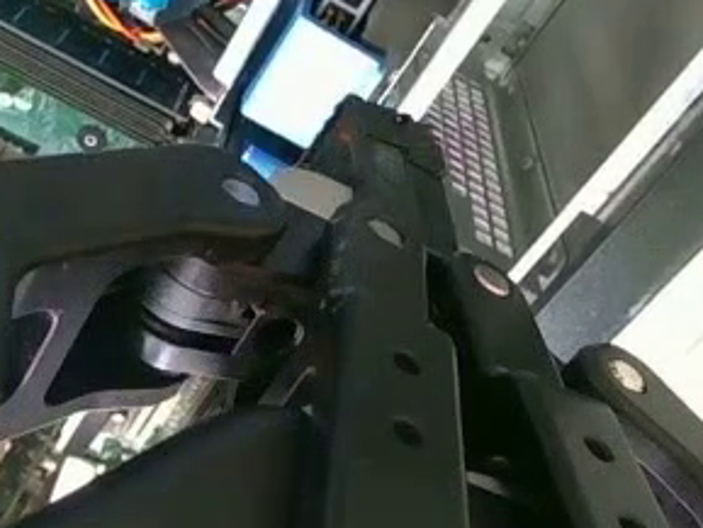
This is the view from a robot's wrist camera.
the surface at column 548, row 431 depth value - 9.5 cm
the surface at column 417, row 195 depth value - 13.8 cm
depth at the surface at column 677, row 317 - 43.5 cm
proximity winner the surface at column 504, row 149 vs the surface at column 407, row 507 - the surface at column 407, row 507
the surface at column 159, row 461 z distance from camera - 7.7 cm
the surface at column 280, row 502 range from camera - 7.9 cm
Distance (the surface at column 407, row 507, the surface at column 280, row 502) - 1.0 cm
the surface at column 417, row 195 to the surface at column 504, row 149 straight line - 17.9 cm
